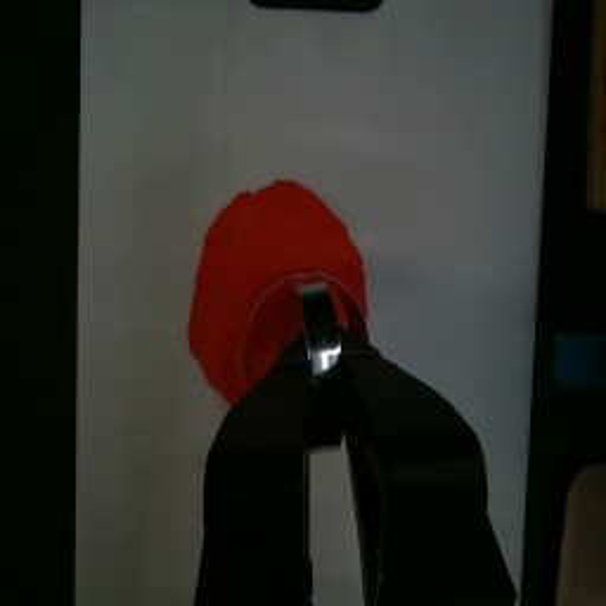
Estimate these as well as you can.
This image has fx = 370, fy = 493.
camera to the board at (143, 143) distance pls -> 8.7 in
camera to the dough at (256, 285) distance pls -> 8.5 in
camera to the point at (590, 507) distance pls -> 8.6 in
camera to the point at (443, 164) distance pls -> 8.7 in
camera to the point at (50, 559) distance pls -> 8.6 in
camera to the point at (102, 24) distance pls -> 8.7 in
